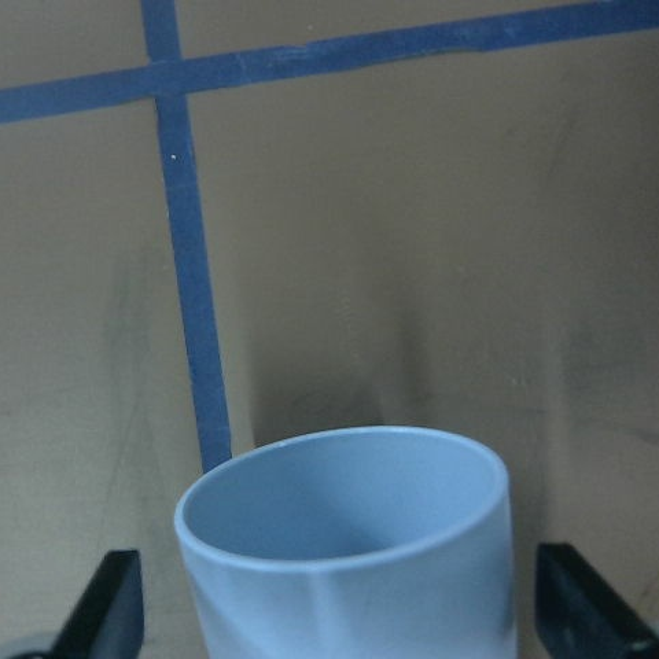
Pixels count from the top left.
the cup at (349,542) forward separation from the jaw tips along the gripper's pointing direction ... 2.1 cm
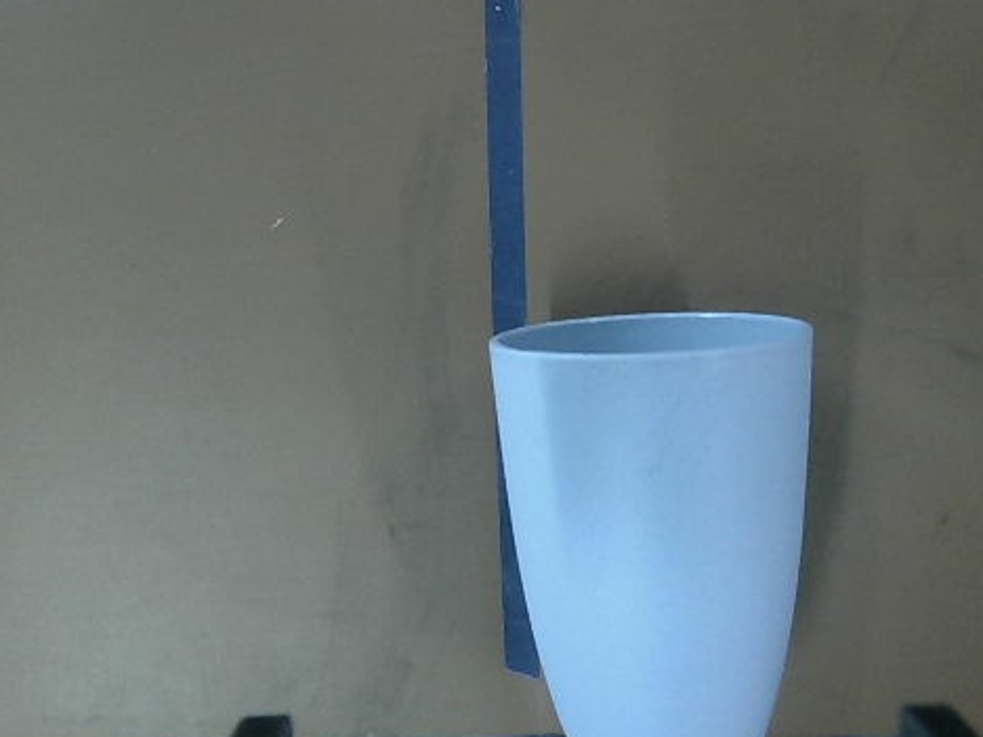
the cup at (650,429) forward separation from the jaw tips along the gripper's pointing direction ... 5.2 cm
